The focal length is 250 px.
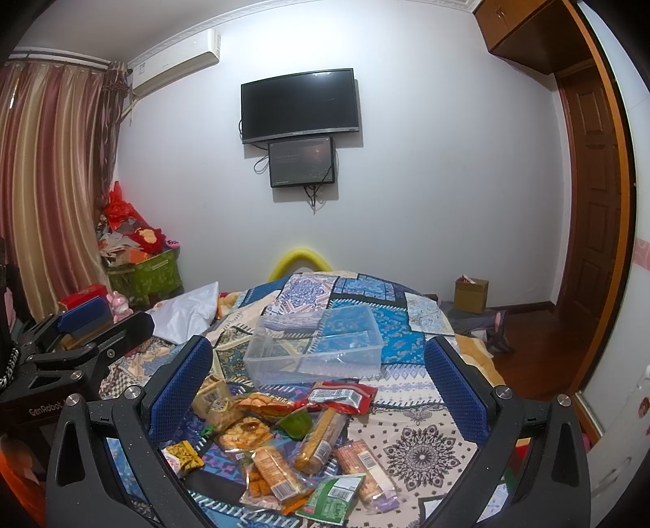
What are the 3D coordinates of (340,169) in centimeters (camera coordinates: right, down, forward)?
(13.8, -60.3, 144.0)

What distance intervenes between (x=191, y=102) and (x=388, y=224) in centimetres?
168.1

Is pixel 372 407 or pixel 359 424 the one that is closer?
pixel 359 424

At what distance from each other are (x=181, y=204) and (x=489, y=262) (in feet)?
7.455

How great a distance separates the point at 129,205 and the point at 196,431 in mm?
2124

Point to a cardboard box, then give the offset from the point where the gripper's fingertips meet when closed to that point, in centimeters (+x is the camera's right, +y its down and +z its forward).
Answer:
(471, 295), offset (89.2, 11.2, 113.0)

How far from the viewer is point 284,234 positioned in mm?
1617

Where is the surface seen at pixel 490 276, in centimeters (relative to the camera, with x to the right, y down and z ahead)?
(124.9, 5.3, 150.4)

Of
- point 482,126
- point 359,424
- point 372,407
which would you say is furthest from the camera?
point 482,126

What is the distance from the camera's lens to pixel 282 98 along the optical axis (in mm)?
1265

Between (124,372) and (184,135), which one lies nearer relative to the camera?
(124,372)

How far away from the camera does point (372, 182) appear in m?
1.437

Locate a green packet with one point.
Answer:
[333, 498]

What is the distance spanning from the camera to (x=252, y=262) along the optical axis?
1.706 m

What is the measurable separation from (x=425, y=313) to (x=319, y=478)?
1.809ft

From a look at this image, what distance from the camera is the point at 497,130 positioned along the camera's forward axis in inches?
46.41

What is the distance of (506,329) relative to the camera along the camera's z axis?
141.0cm

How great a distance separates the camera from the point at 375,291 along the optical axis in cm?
76.6

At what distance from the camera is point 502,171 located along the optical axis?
4.142 feet
